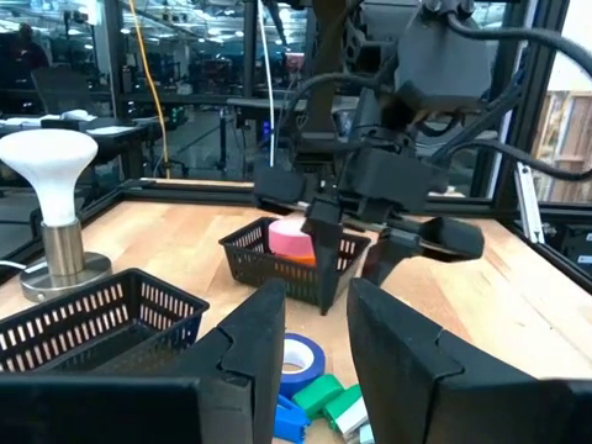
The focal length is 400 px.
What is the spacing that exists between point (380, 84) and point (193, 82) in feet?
11.12

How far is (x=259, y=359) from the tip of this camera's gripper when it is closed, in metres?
0.05

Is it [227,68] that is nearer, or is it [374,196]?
[374,196]

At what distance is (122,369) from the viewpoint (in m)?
0.28

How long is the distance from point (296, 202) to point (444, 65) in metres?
0.14

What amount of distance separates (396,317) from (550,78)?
2.466 feet

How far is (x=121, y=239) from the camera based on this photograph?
0.60m

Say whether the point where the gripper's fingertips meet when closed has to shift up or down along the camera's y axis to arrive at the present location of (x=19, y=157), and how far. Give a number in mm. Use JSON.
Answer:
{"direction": "up", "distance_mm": 85}

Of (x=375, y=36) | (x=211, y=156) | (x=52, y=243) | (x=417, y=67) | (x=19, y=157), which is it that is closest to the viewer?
(x=417, y=67)

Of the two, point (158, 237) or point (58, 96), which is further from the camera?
point (58, 96)

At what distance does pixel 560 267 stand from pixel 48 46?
387.3 cm

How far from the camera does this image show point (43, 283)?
1.430ft

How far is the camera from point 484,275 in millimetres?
546

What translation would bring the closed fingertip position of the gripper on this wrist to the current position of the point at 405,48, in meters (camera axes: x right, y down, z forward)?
(0.068, -0.137, 0.163)

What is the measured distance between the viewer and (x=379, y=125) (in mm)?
322

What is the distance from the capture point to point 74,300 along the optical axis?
347 mm

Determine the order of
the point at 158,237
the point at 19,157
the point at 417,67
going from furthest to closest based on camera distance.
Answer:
the point at 158,237, the point at 19,157, the point at 417,67

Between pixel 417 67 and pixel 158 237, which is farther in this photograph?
pixel 158 237

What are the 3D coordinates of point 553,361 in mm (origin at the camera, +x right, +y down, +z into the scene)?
(241, 132, 382)

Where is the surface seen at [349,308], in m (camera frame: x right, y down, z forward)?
(0.013, 0.022, 0.100)

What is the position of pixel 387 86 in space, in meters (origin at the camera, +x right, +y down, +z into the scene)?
(0.069, -0.103, 0.308)

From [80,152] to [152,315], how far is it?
0.19 m

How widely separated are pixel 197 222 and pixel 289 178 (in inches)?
16.02

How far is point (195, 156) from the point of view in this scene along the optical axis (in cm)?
360.5

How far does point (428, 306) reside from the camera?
1.524 ft

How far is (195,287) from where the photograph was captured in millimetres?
477

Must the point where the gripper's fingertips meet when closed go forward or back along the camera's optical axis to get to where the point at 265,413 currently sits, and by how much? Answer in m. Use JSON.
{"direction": "back", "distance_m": 0.040}
